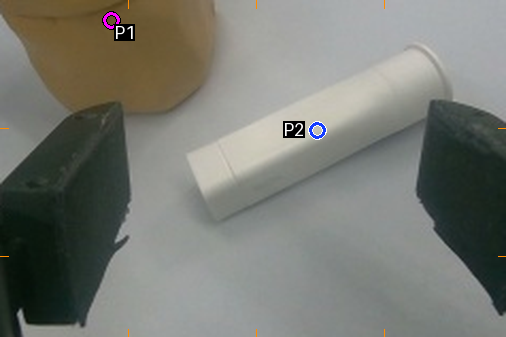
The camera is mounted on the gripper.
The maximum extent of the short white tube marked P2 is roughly three inches.
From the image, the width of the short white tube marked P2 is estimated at one inch.
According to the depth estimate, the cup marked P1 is six inches from the camera.
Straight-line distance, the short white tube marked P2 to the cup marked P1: three inches.
